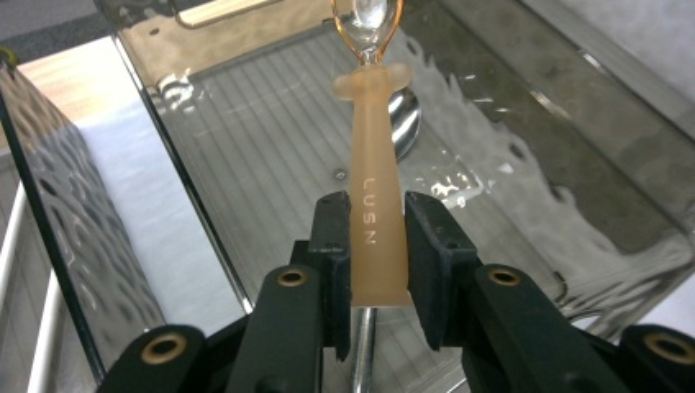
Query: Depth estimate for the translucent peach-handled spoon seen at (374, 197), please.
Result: It's about 3.5 in away.
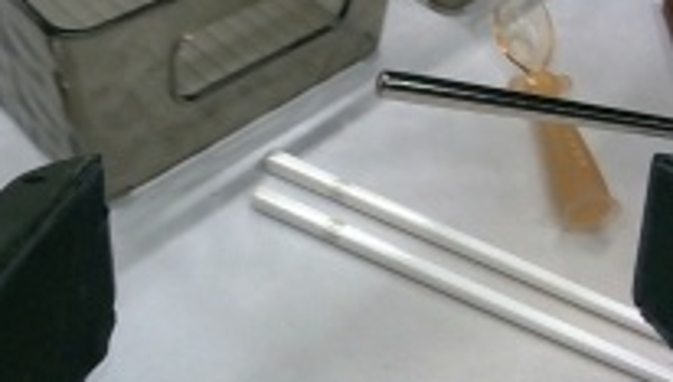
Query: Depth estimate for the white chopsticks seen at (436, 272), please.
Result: It's about 9.5 in away.
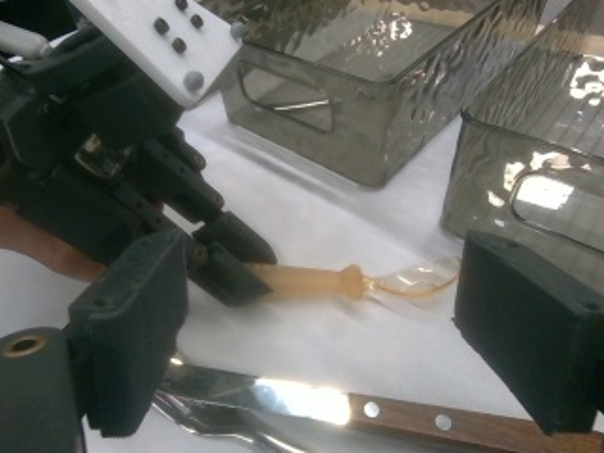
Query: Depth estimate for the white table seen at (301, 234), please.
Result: It's about 9.9 in away.
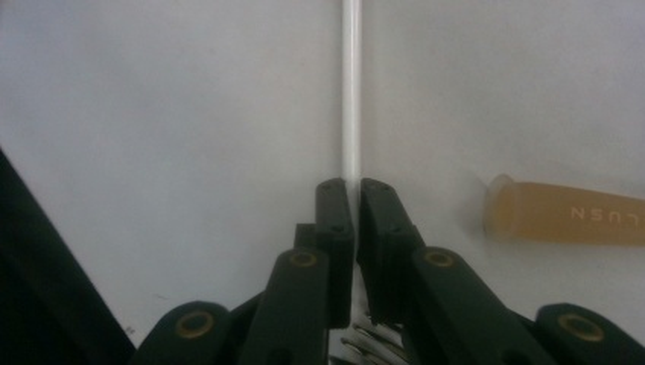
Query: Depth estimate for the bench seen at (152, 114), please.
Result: It's about 4.9 in away.
